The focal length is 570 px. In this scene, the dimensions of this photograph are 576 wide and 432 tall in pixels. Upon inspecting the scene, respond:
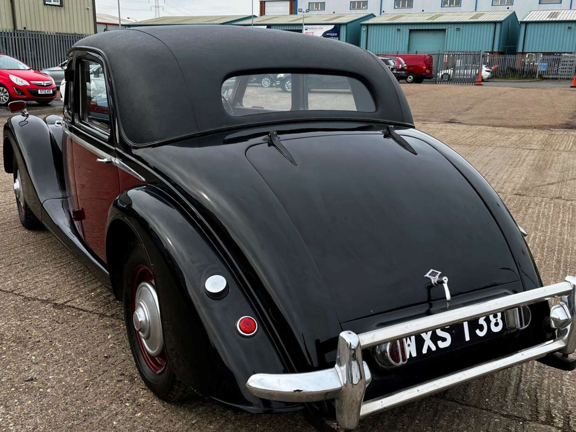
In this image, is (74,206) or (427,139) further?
(74,206)

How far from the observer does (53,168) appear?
13.7 ft

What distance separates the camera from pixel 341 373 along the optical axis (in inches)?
71.4

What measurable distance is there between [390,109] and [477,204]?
3.03ft

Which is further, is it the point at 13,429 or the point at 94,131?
the point at 94,131

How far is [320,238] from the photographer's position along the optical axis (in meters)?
2.21

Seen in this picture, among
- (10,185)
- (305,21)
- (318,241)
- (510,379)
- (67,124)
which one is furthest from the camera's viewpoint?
(305,21)

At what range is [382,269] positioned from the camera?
218 cm

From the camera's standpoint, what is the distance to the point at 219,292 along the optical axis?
2101 millimetres

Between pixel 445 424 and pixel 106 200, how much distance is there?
6.78 feet

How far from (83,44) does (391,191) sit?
2.18 metres

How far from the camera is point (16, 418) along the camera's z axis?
2405mm

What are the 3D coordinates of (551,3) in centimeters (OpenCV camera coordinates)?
(2448, -1979, 5286)

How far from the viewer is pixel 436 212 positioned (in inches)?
97.0

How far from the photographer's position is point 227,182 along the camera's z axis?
93.1 inches

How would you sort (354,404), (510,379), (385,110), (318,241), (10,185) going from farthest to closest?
(10,185)
(385,110)
(510,379)
(318,241)
(354,404)

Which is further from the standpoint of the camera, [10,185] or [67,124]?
[10,185]

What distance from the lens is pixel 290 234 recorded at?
85.9 inches

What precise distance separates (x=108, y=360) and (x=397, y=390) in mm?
1547

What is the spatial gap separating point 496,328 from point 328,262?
0.71 meters

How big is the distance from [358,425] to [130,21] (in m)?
78.4

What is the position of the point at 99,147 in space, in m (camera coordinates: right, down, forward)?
(-1.04, -0.38, 3.17)

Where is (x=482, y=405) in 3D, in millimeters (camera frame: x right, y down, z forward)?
(869, 848, 2513)
